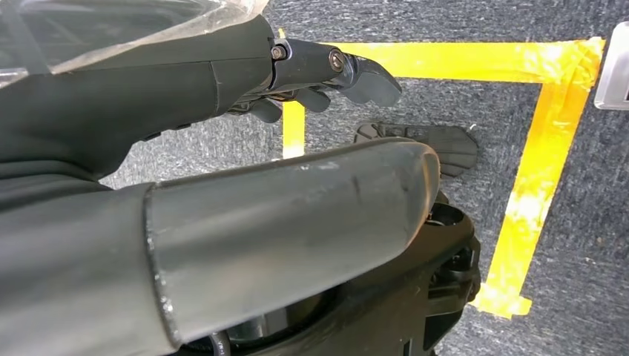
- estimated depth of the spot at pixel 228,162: 33.9 inches.
